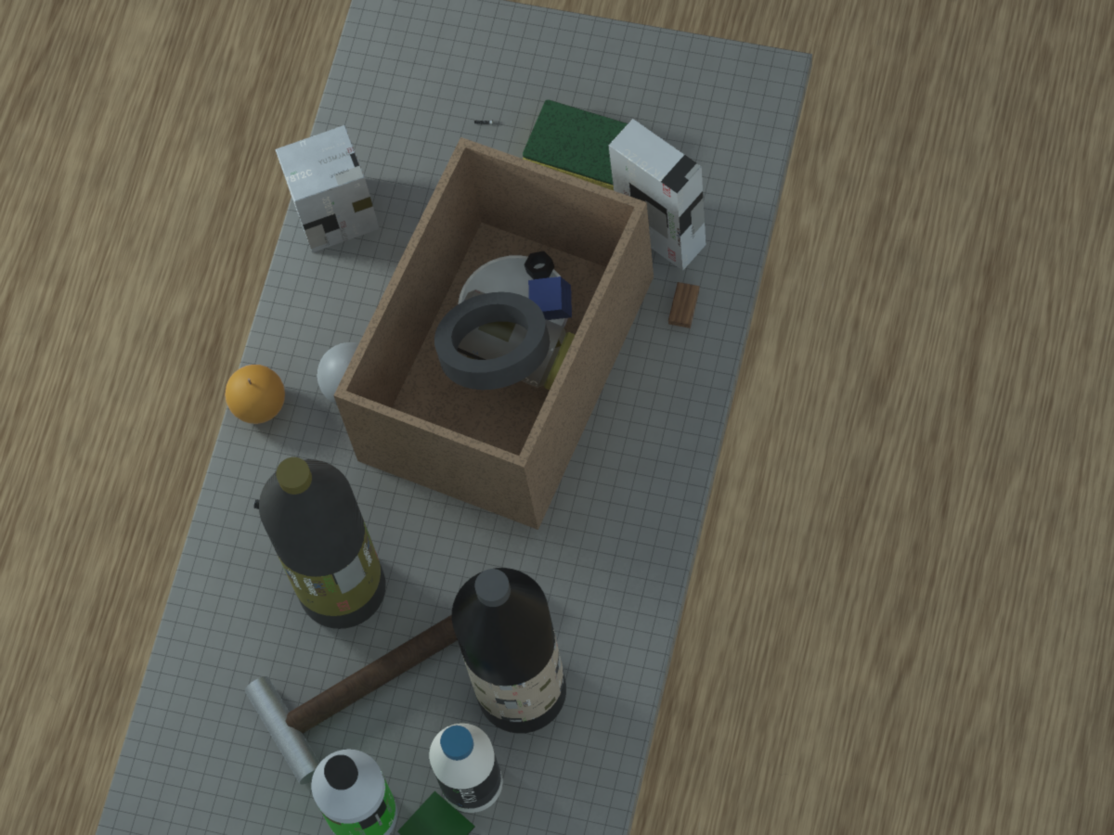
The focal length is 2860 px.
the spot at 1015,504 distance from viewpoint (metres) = 3.72
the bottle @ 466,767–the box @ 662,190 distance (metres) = 0.60
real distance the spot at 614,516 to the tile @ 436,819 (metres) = 0.35
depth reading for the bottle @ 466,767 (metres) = 2.65
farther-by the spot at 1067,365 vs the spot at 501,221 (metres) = 0.83
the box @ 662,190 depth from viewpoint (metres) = 2.82
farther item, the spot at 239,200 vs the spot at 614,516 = spot at 239,200
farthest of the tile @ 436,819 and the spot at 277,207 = spot at 277,207
